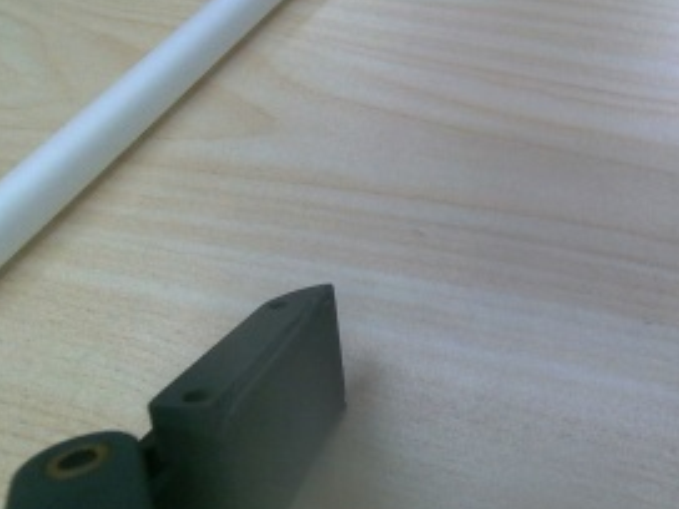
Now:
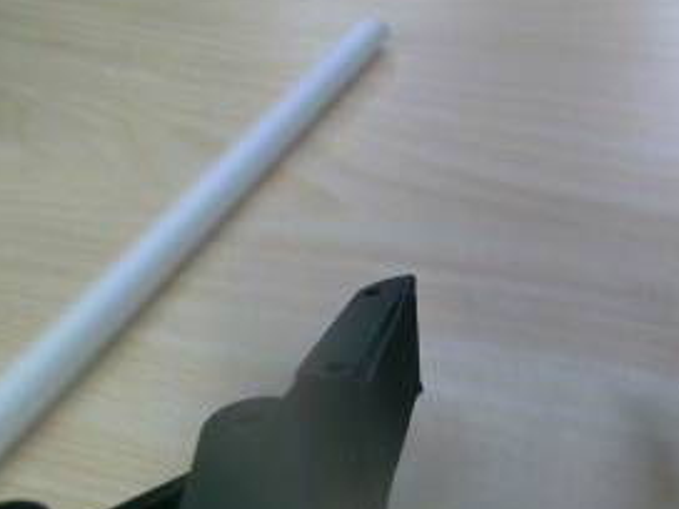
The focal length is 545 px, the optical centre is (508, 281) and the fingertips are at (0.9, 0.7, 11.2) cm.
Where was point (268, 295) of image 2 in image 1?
[187, 224]
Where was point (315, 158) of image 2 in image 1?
[252, 71]
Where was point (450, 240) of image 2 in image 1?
[402, 165]
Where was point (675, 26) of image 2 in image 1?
out of view
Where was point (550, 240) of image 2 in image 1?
[519, 167]
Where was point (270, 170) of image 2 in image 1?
[198, 85]
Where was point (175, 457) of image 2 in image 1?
[66, 408]
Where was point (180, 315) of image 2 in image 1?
[83, 246]
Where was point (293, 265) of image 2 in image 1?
[218, 191]
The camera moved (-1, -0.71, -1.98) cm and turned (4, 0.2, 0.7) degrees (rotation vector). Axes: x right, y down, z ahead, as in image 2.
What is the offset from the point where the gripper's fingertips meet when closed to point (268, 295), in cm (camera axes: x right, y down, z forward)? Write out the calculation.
Same point in image 1: (187, 224)
Lens distortion: small
Corrected for the turn = (187, 224) rotated by (-4, -0.2, -0.7) degrees = (185, 266)
Parallax in x = 185 - 268 = -83 px
Pixels from centre = 185 - 508 = -323 px
Depth = (focal length * move right - pixels from centre * move ahead) / parallax = (545 * (-1) - (-323) * (-1.98)) / (-83) = (-545 - 639.54) / (-83) = -1184.54 / (-83) = 14.3 cm
Right of the camera = (x - centre x) * depth / focal length = (268 - 508) * 14.3 / 545 = -6.3 cm
Down from the camera = (y - centre y) * depth / focal length = (295 - 281) * 14.3 / 545 = 0.4 cm
Offset = (right, down, depth) - fingertips = (-6.3, 0.4, 14.3) - (0.9, 0.7, 11.2) = (-7.2, -0.3, 3.1) cm
Would closing now pinch that exact spot? no
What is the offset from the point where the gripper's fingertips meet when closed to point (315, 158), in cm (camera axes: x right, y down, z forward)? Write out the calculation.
Same point in image 1: (252, 71)
Lens distortion: small
Corrected for the turn = (252, 71) rotated by (-4, -0.2, -0.7) degrees = (254, 116)
Parallax in x = 254 - 315 = -61 px
Pixels from centre = 254 - 508 = -254 px
Depth = (focal length * move right - pixels from centre * move ahead) / parallax = (545 * (-1) - (-254) * (-1.98)) / (-61) = (-545 - 502.92) / (-61) = -1047.92 / (-61) = 17.2 cm
Right of the camera = (x - centre x) * depth / focal length = (315 - 508) * 17.2 / 545 = -6.1 cm
Down from the camera = (y - centre y) * depth / focal length = (158 - 281) * 17.2 / 545 = -3.9 cm
Offset = (right, down, depth) - fingertips = (-6.1, -3.9, 17.2) - (0.9, 0.7, 11.2) = (-7.0, -4.6, 6.0) cm
Would closing now pinch that exact spot? no
